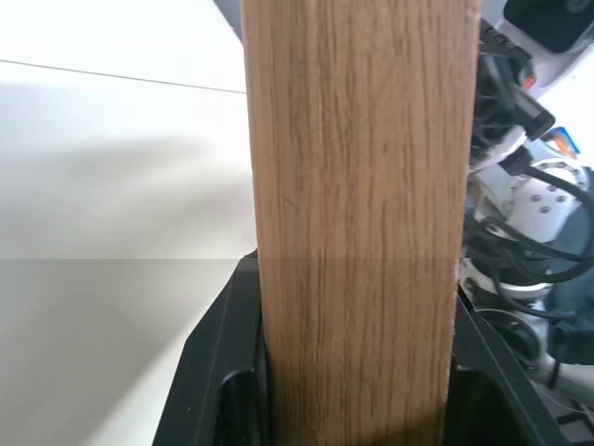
[request] How far off is the spot at [336, 435] from whoever took this picture?
[reply] approx. 6.0 cm
[request] Report the point-to-point distance between the spot at [538, 294] and the spot at [181, 83].
[reply] approx. 41.0 cm
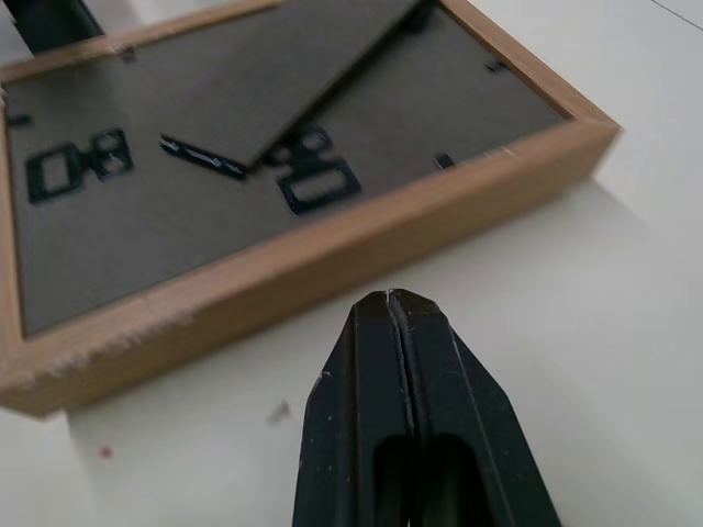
[request] How far off is the spot at [583, 469] from whoever took this picture?
[reply] approx. 11.3 cm
[request] Report the point-to-point distance between the spot at [54, 450] and the spot at [677, 480].
[reply] approx. 16.4 cm
